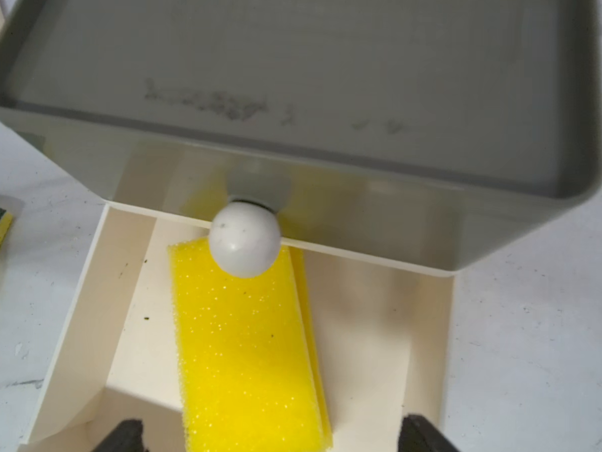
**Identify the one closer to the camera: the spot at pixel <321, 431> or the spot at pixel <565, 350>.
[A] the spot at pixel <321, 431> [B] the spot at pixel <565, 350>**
[A]

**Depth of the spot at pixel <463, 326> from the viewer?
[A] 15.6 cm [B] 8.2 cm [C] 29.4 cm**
[C]

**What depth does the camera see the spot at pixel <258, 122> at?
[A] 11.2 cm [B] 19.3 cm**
[A]

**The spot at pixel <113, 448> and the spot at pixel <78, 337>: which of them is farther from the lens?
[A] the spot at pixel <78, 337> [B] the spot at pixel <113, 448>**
[A]

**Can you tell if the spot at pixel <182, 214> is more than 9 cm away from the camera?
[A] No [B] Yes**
[B]

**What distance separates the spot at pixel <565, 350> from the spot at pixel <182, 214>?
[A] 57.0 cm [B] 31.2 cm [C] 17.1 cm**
[B]

